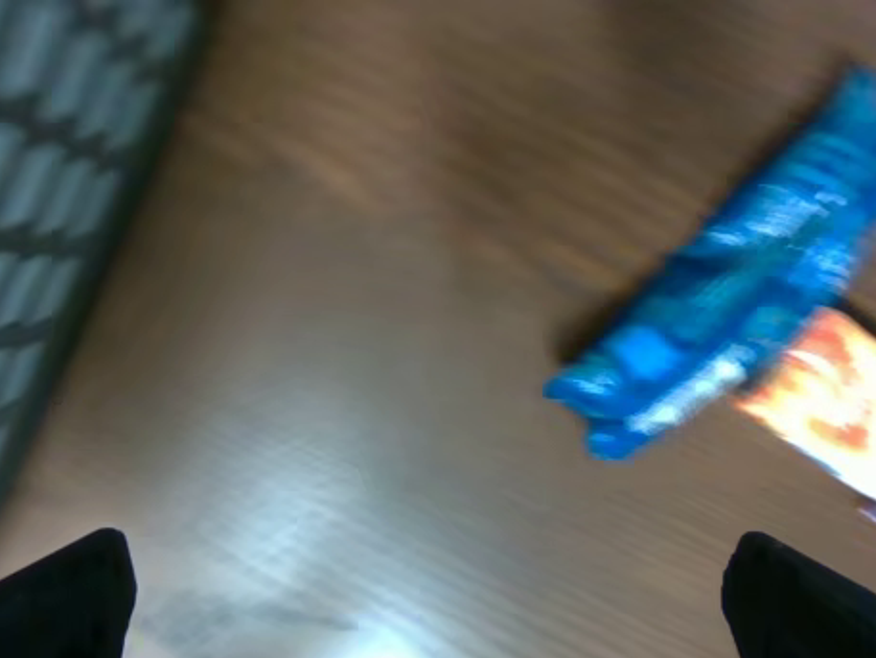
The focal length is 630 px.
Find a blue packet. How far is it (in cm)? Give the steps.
Position in the image: (719, 313)
Edges: (702, 232), (799, 328)
Size in pixels = √((799 − 702)² + (328 − 232)²) = 136 px
Physical size ≈ 5.6 cm
Distance from the camera = focal length × physical size ÷ size in pixels = 630 × 5.6 ÷ 136 = 25.9 cm
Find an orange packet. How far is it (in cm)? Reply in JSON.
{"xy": [848, 401], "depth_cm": 25.3}
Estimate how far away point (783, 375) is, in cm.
25.5
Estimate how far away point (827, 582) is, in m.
0.07
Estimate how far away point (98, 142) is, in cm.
22.3
